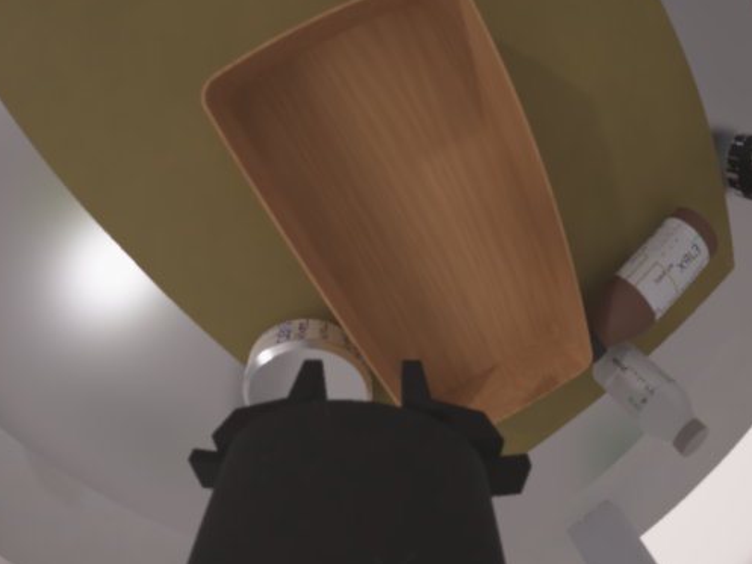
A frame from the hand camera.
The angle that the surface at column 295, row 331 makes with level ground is 90°.
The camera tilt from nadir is 23°.
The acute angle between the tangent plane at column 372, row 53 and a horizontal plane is 0°.
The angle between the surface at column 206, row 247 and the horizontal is 0°.
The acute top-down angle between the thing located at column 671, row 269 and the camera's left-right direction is 44°.
